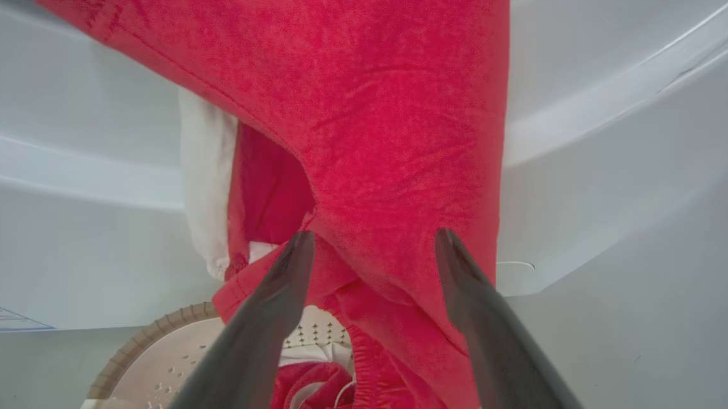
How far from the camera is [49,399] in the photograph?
0.923 ft

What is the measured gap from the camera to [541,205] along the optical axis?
0.606 ft

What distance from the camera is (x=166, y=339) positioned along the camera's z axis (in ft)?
0.67

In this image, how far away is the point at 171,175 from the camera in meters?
0.17

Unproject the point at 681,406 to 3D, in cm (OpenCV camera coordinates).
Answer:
(41.6, 26.6, 35.9)

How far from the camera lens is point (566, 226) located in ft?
0.67

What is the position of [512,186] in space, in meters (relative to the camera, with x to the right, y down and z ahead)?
(0.086, -0.011, 0.176)

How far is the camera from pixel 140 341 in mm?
195

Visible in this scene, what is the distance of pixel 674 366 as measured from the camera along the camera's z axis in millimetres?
389

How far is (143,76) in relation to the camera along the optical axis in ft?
0.45

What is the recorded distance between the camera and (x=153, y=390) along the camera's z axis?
0.20 metres
